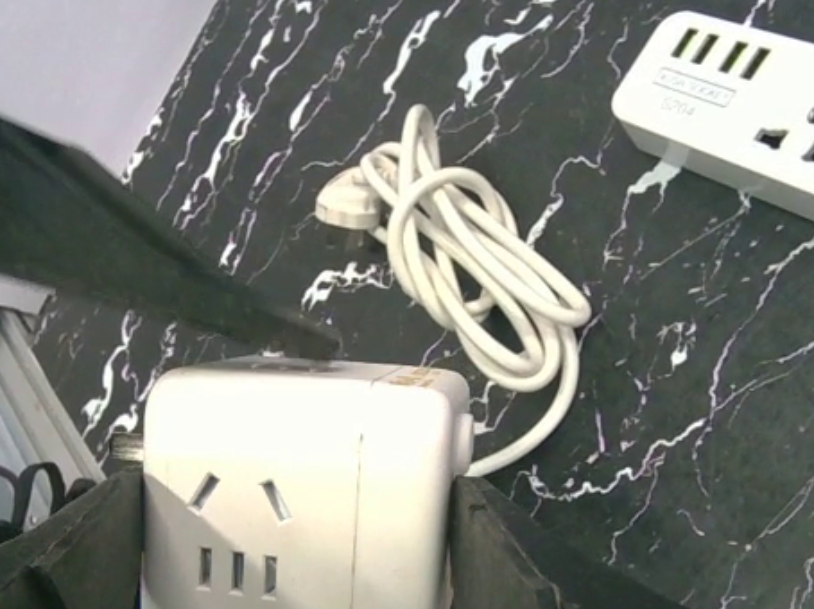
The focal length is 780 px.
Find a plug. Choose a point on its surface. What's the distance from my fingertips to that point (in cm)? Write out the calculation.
Where the fingertips would meet: at (295, 494), depth ≈ 14.9 cm
Plug: at (305, 452), depth ≈ 13.7 cm
Forward = object depth − fingertip depth = 13.7 − 14.9 = -1.2 cm
Right of the fingertips ≈ 0.2 cm
Down from the fingertips ≈ -0.9 cm
Distance = √(forward² + right² + down²) = √((-1.2)² + 0.2² + (-0.9)²) = 1.5 cm
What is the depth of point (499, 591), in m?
0.108
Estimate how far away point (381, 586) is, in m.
0.137
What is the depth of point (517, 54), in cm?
39.7
